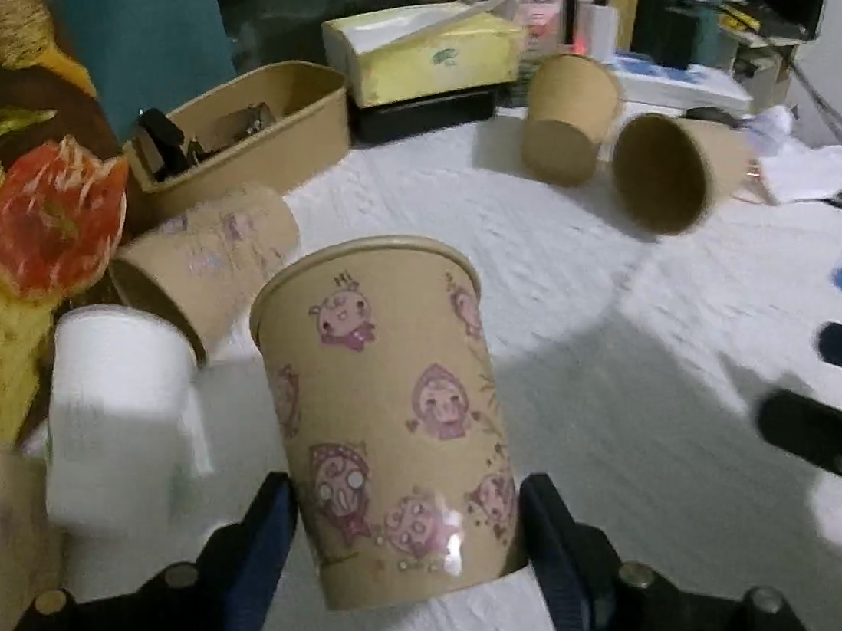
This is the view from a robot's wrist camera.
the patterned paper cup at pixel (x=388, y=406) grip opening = 5.4 centimetres
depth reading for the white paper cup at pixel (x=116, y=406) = 15.7 centimetres
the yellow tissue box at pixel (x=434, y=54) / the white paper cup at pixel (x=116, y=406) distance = 28.3 centimetres
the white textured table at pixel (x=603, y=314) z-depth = 22.3 centimetres
